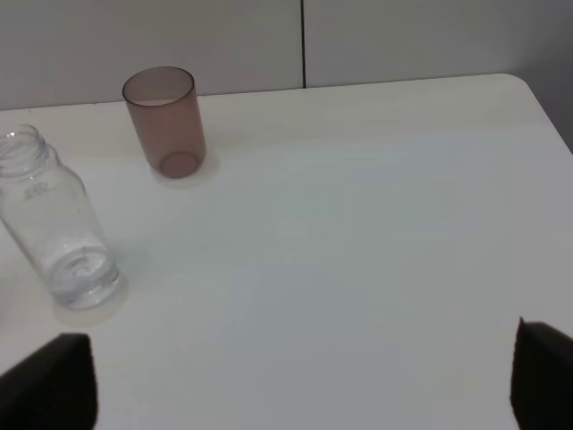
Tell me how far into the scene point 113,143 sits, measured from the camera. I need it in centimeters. It's roughly 64.4 cm from the lens.
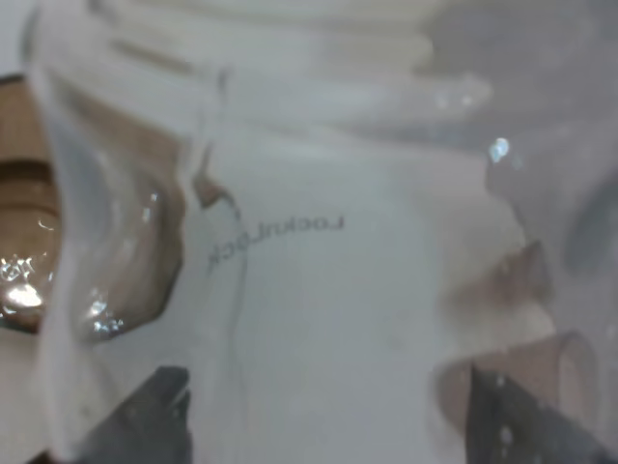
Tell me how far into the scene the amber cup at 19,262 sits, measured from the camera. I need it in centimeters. It's roughly 23.4 cm from the lens.
